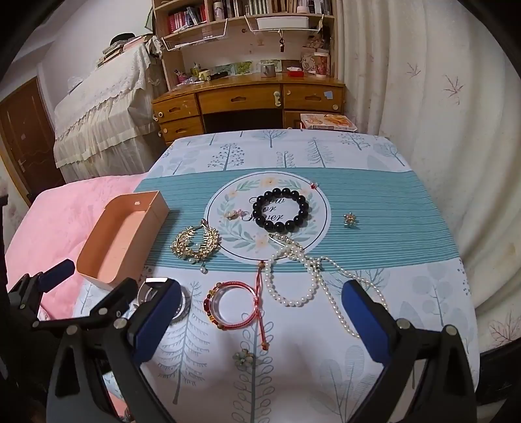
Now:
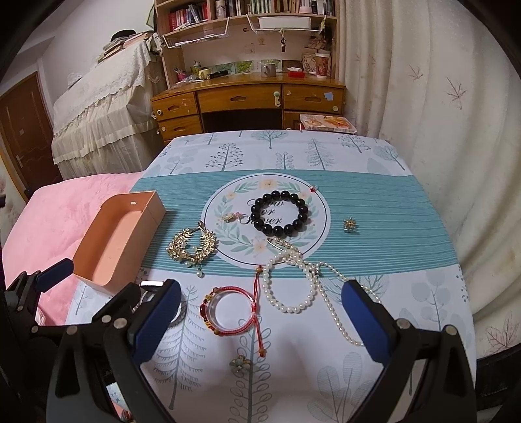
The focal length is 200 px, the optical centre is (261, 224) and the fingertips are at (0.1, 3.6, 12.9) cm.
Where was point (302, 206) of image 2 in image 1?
[303, 202]
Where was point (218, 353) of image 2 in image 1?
[222, 347]
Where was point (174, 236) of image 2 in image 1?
[178, 234]
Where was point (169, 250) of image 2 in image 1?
[173, 248]
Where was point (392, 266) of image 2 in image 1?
[392, 259]
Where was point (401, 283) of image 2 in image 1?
[402, 277]
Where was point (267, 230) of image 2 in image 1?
[269, 227]
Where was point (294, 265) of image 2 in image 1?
[295, 259]
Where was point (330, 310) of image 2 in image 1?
[331, 304]
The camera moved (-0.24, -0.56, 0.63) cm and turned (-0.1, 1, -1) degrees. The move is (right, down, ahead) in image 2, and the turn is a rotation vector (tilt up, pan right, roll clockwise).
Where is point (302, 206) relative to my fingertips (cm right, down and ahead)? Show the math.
Same point in image 1: (303, 202)
Lens distortion: small
Without the rotation = (303, 202) rotated by (0.1, -1, 1) degrees = (300, 202)
Disparity in y = 202 − 206 = -4 px, too small to triangulate
Depth ≈ 30.2 cm
Right of the camera = (x − centre x) × depth ÷ focal length = (302 − 261) × 30.2 ÷ 200 = 6.2 cm
Down from the camera = (y − centre y) × depth ÷ focal length = (206 − 224) × 30.2 ÷ 200 = -2.7 cm
From the fingertips = (right, down, depth) − fingertips = (6.2, -2.7, 30.2) − (0.1, 3.6, 12.9) = (6.1, -6.3, 17.3) cm
Would the fingertips close on that exact spot? no
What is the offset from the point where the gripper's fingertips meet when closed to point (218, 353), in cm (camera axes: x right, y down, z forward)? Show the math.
Same point in image 1: (222, 347)
Lens distortion: too large to triangulate
Depth ≈ 18.3 cm
Right of the camera ≈ -4.7 cm
Down from the camera ≈ 14.2 cm
From the fingertips = (right, down, depth) − fingertips = (-4.7, 14.2, 18.3) − (0.1, 3.6, 12.9) = (-4.8, 10.6, 5.4) cm
Would the fingertips close on that exact spot? no
